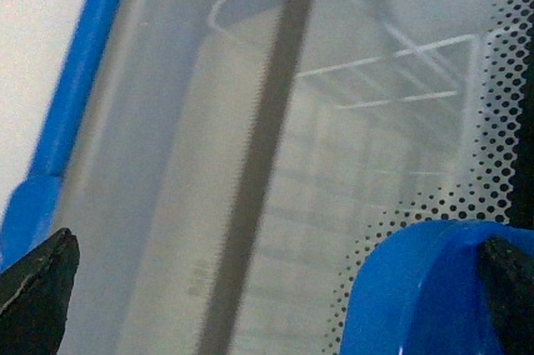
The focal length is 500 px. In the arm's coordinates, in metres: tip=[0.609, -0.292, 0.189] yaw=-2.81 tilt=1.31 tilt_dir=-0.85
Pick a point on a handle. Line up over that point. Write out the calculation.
Handle: at (430, 339)
Going straight down, the gripper lands at: (397, 286)
Error right in the image ≈ 0.018 m
Error up in the image ≈ -0.018 m
Image right, in the arm's axes = (cos(yaw), sin(yaw)) = (cos(-2.81), sin(-2.81)) = (-0.946, -0.326)
Image up, in the arm's axes = (-sin(yaw), cos(yaw)) = (0.326, -0.946)
Move = error right × image right + error up × image up = 0.018 × (-0.946, -0.326) + (-0.018) × (0.326, -0.946) = (-0.023, 0.011) m
Target = tip + move = (0.609, -0.292) + (-0.023, 0.011) = (0.586, -0.281) m
Distance to move = √((-0.023)² + 0.011²) = 0.025 m
Lined up before moving (within 0.02 m)? 0.025 ≥ 0.02, so no
